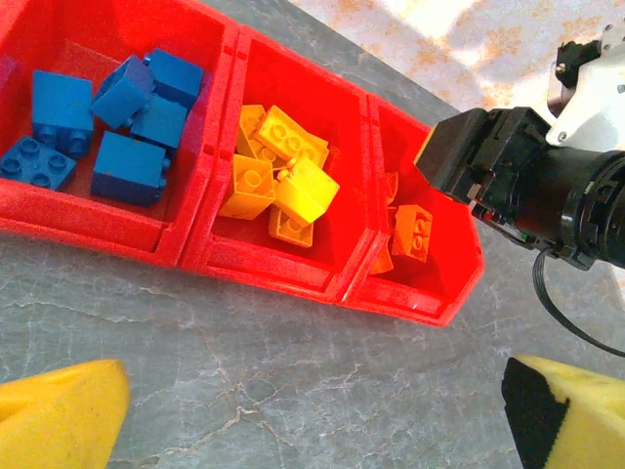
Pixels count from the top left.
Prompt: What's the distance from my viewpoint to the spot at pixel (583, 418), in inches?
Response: 2.6

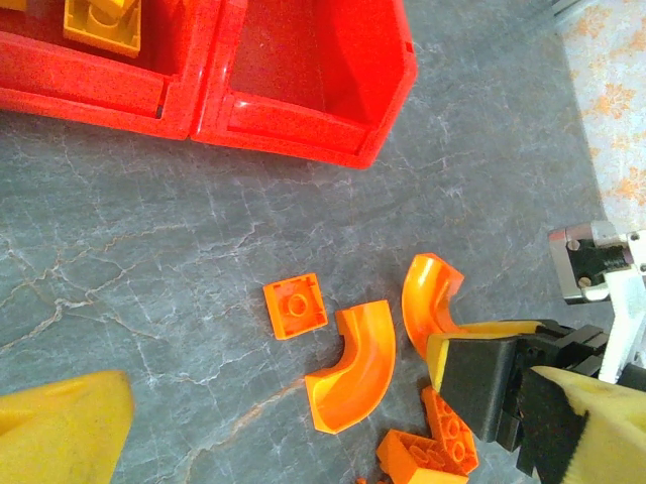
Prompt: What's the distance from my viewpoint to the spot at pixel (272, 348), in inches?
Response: 9.0

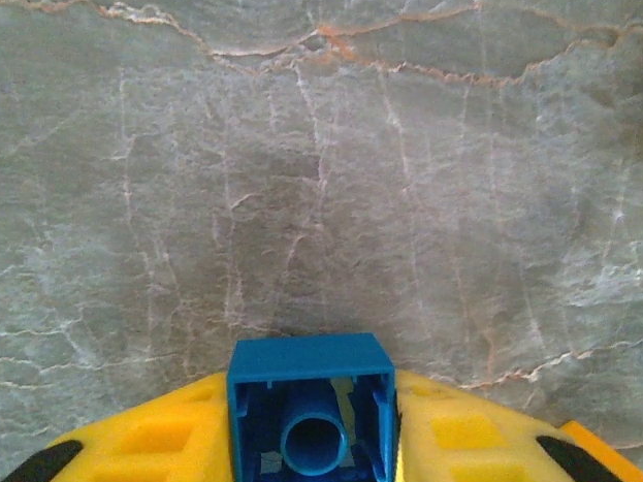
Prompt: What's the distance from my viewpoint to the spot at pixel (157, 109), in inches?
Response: 3.5

